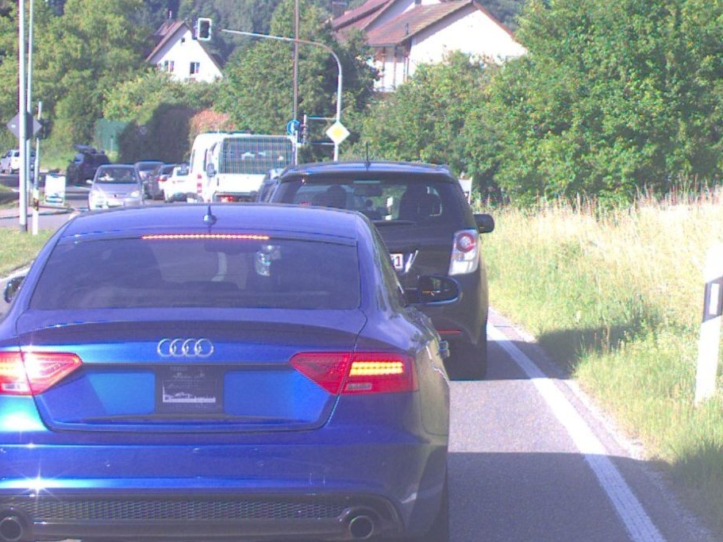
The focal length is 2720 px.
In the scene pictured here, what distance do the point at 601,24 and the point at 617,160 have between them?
3.63 metres

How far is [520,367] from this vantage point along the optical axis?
21130 mm

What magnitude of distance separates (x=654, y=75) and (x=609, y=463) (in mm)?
43176

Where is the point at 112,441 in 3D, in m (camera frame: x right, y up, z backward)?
(-0.83, -0.56, -9.13)

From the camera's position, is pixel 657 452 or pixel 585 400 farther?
pixel 585 400

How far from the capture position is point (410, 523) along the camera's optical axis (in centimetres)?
918

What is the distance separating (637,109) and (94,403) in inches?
1890

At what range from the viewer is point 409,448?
918cm

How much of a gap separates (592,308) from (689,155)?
30.6 metres

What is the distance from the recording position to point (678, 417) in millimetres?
15461

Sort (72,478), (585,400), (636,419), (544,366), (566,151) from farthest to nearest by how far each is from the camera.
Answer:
(566,151) → (544,366) → (585,400) → (636,419) → (72,478)

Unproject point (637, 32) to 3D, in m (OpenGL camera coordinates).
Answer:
(5.80, 4.98, -56.93)

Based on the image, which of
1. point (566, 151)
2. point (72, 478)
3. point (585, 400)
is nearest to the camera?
point (72, 478)

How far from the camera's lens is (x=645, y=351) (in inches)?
798

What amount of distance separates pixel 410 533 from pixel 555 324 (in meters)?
17.2

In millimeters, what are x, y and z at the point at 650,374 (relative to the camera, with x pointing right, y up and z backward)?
(1910, -686, -17934)

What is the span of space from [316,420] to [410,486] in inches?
15.2

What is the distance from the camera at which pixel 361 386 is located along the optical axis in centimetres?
916

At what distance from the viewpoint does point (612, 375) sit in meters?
19.2

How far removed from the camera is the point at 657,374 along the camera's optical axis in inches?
708

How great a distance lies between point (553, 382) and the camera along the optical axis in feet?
64.9

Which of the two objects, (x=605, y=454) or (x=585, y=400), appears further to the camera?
(x=585, y=400)
